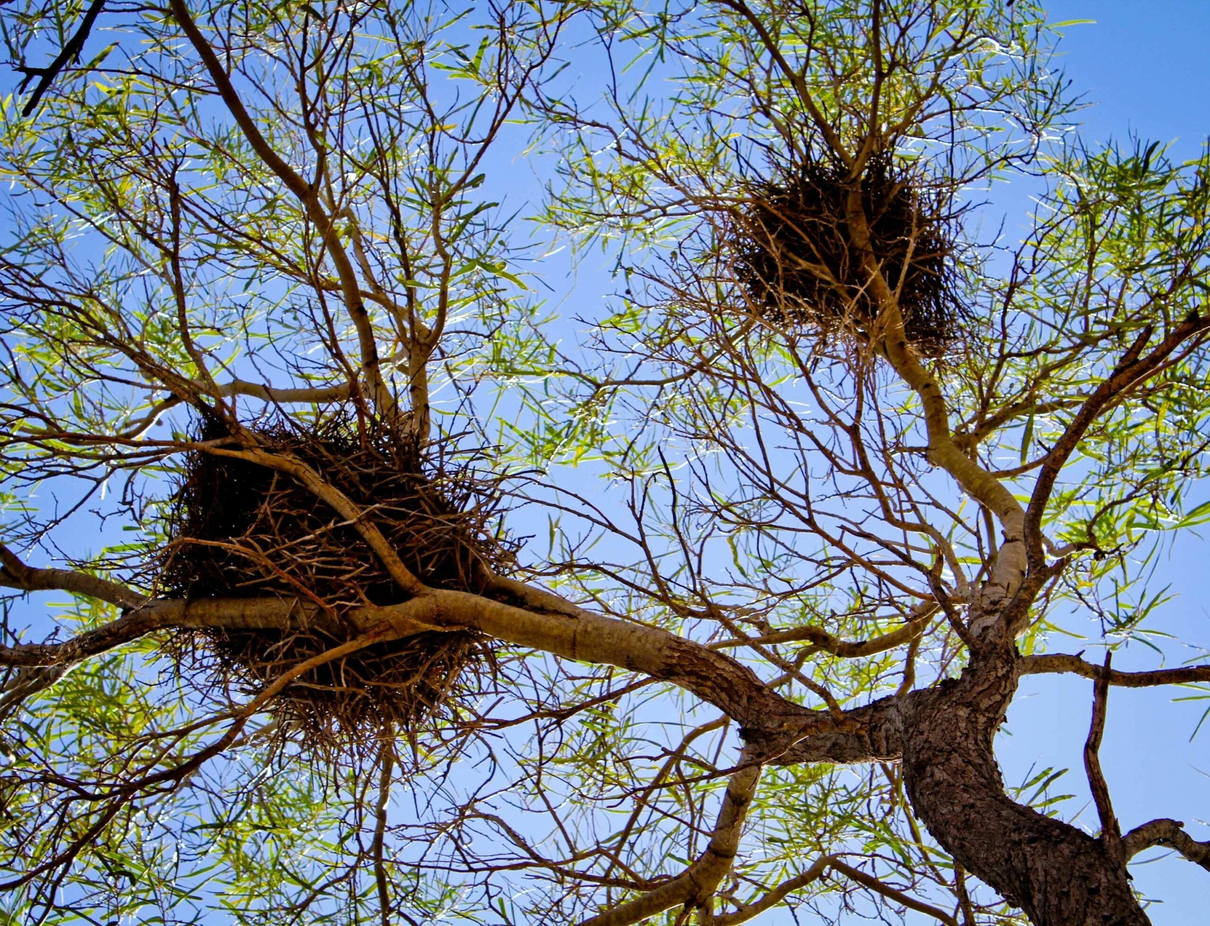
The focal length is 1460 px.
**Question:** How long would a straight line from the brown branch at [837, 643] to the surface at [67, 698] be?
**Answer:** 1.84 meters.

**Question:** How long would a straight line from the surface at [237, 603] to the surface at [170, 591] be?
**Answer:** 0.18 meters.

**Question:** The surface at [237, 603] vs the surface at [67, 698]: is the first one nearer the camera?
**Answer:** Yes.

